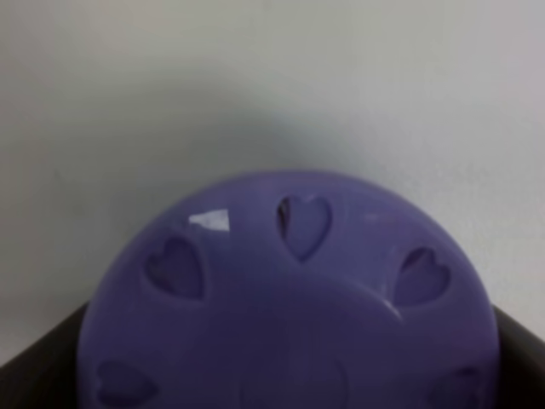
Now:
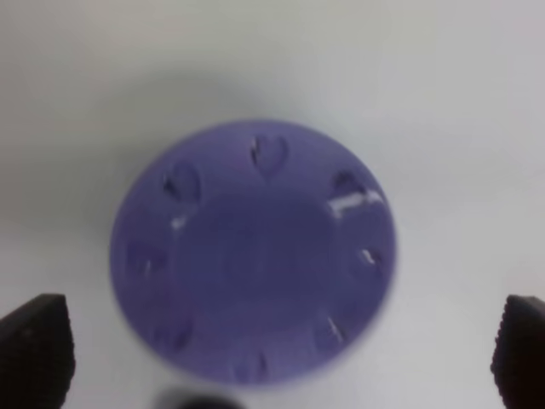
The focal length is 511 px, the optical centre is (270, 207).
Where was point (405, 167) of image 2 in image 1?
[467, 194]
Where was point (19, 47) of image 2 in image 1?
out of view
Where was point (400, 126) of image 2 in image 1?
[461, 141]
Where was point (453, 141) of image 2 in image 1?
[528, 159]
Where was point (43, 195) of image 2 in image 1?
out of view
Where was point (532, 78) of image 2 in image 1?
out of view
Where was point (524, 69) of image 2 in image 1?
out of view
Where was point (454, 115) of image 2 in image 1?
[529, 125]
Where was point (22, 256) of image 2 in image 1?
out of view
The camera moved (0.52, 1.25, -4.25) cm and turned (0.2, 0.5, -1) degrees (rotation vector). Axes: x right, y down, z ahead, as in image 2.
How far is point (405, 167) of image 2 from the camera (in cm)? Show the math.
Match in image 1: (467, 194)
Lens distortion: small
Without the rotation = (467, 194) rotated by (-0.2, -0.5, 1) degrees = (462, 199)
Shift in x = 462 - 405 = 57 px
Pixels from centre = 462 - 270 = 192 px
Depth = (focal length * move right - pixels from centre * move ahead) / shift = (511 * 0.52 - 192 * (-4.25)) / 57 = (265.72 - (-816)) / 57 = 1081.72 / 57 = 19.0 cm
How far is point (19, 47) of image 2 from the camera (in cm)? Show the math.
Match in image 1: out of view, so can't triangulate
Estimated depth: about 16.9 cm
